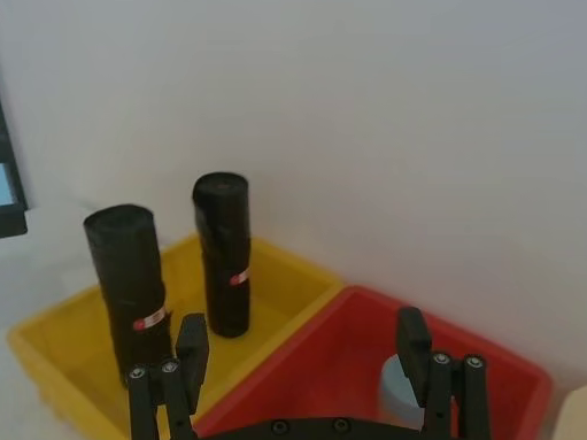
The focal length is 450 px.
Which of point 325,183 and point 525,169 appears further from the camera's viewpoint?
point 325,183

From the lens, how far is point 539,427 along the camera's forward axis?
0.298 m

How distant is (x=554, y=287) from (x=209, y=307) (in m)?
0.293

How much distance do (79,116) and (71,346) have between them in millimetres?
345

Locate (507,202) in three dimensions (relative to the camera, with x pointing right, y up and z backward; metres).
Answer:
(0.157, 0.013, -0.335)

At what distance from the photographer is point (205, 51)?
0.442m

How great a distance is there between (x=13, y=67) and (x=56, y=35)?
0.150 m

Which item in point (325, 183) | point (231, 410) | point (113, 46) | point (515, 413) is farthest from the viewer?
point (113, 46)

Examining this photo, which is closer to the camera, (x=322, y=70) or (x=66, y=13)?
(x=322, y=70)

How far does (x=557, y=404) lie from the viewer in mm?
351

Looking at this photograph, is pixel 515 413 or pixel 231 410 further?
pixel 515 413

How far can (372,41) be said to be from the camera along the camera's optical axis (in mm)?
347

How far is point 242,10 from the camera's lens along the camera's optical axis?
400mm

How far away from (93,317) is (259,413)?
7.01 inches

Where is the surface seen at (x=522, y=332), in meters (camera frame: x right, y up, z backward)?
(0.184, -0.091, -0.365)

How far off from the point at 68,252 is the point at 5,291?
8.5cm

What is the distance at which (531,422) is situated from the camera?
0.988 ft

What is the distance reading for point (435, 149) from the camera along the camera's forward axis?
35.1 centimetres

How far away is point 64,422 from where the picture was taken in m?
0.355

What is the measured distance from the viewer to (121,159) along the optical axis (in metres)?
0.589

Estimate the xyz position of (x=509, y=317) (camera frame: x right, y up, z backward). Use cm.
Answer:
(17.5, -7.9, -36.7)

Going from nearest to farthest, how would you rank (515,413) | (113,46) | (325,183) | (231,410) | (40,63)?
(231,410) → (515,413) → (325,183) → (113,46) → (40,63)

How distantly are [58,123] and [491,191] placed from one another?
59.0 cm
